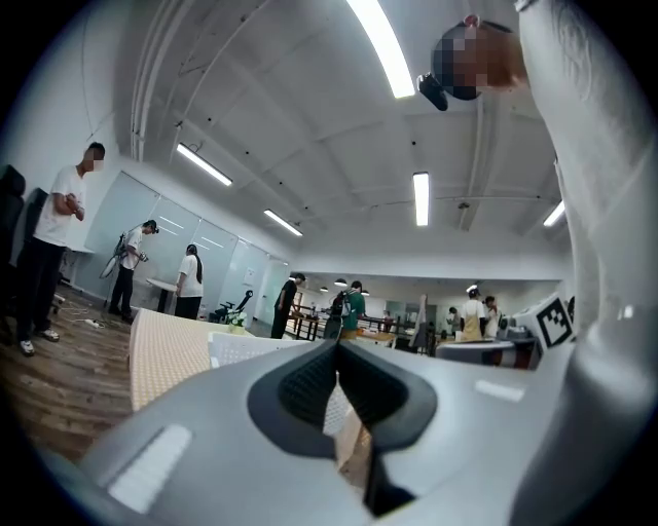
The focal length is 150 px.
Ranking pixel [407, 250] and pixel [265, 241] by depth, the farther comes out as pixel [265, 241].
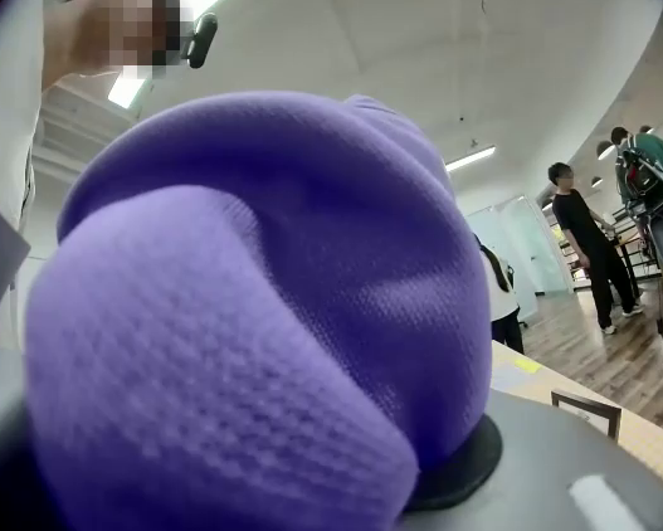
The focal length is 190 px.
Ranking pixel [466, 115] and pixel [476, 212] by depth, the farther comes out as pixel [476, 212].
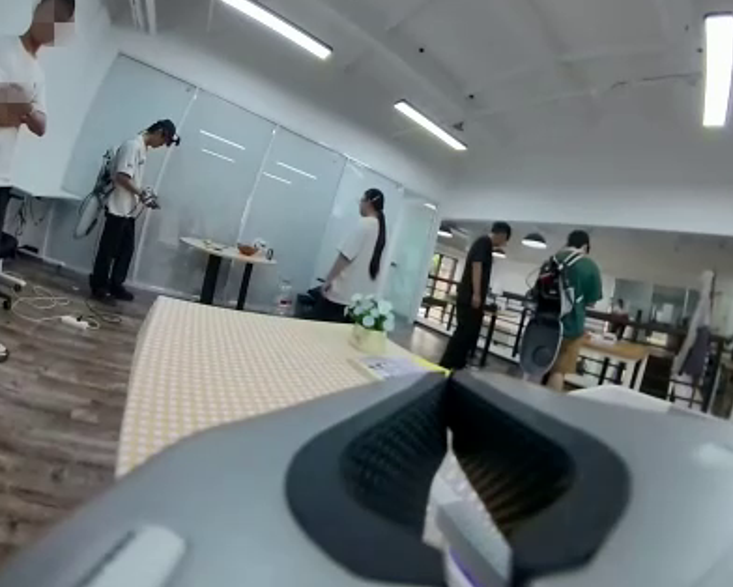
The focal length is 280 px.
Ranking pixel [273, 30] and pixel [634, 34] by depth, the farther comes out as pixel [273, 30].
